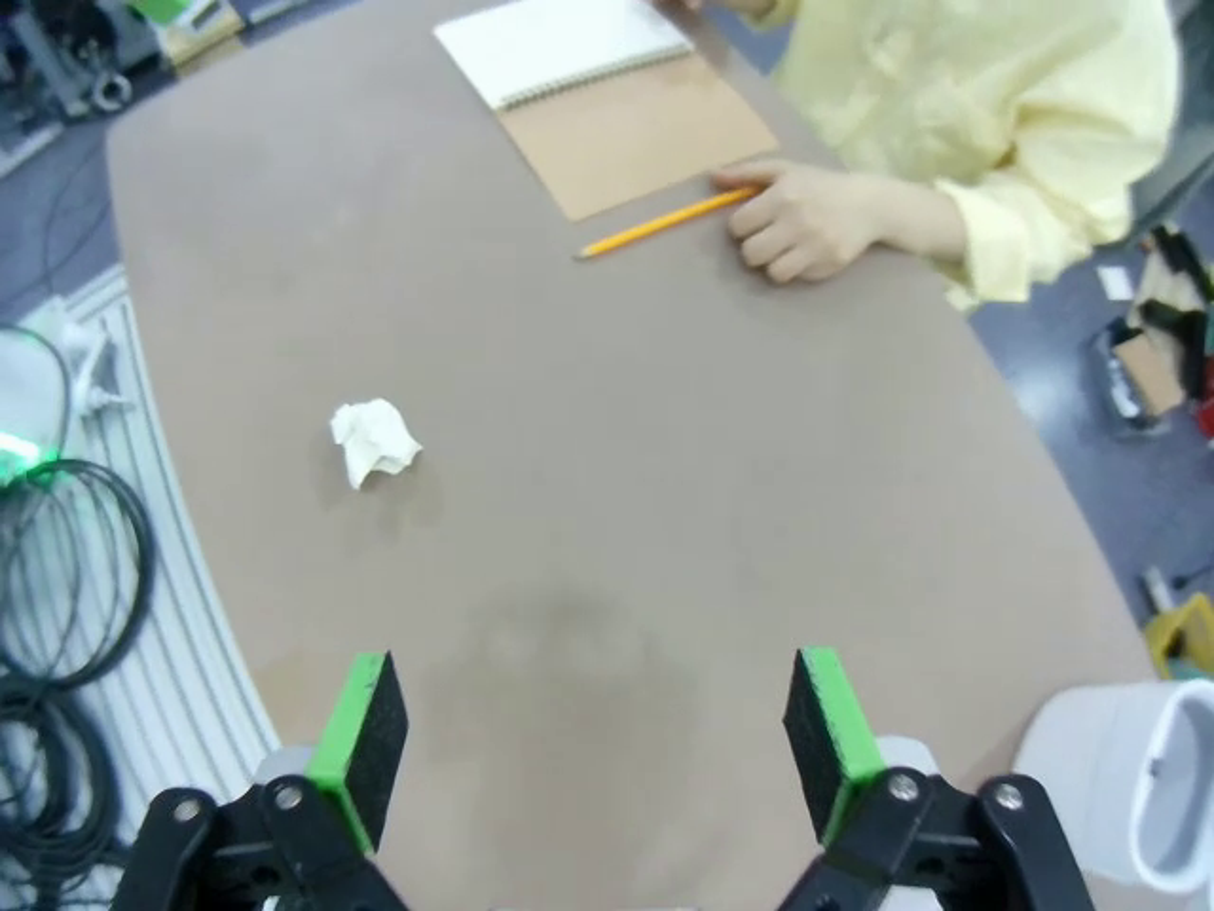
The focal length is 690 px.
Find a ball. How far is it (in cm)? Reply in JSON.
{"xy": [376, 441], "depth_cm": 40.7}
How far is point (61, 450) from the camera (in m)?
0.540
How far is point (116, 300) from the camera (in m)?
0.610
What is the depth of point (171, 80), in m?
1.767
